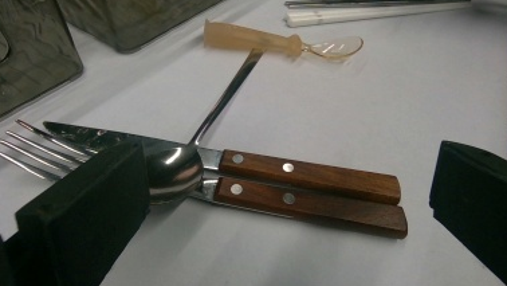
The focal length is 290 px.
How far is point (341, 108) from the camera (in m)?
0.21
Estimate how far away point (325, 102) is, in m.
0.21
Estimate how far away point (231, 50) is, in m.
0.24
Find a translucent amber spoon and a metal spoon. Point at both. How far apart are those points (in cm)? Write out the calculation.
Translucent amber spoon: pixel (226, 35), depth ≈ 23.1 cm
Metal spoon: pixel (175, 165), depth ≈ 13.6 cm
Gap in the image plane ≈ 9.3 cm
Depth gap = 23.1 − 13.6 = 9.5 cm
Distance = √(gap in the image plane² + depth gap²) = √(9.3² + 9.5²) = 13.3 cm
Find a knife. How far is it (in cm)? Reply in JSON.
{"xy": [352, 183], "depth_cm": 15.4}
